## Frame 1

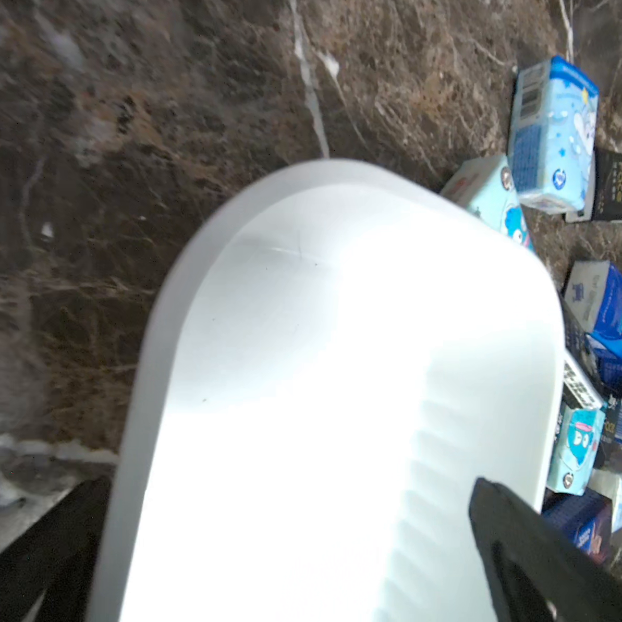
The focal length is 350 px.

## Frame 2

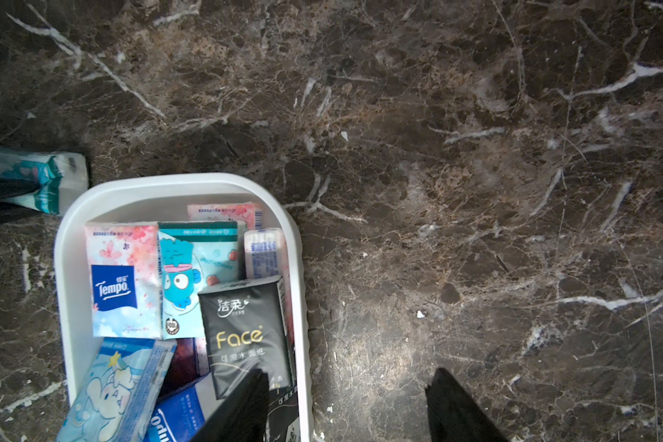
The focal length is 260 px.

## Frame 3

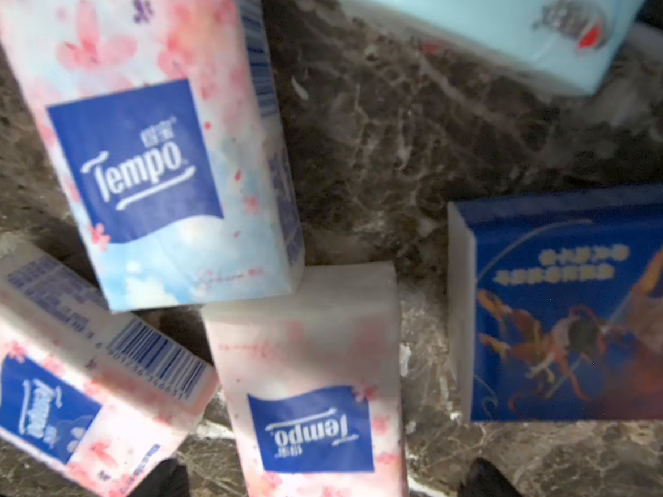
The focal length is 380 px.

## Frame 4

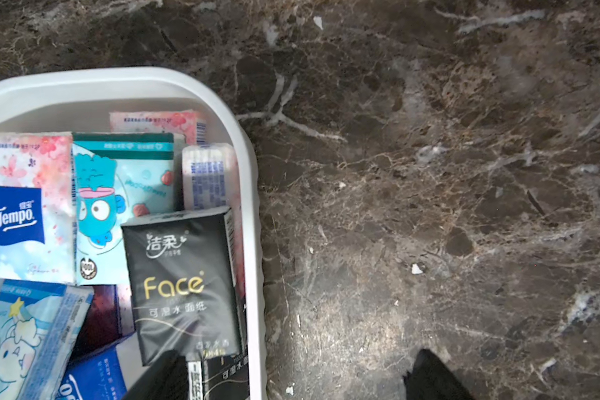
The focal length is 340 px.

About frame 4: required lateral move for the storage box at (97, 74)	left
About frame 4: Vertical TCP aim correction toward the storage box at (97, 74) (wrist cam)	up
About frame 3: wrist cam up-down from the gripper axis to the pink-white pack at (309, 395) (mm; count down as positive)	-10
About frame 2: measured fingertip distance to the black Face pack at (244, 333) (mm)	81
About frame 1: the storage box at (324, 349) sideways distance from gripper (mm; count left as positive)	-10
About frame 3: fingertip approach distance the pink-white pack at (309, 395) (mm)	14
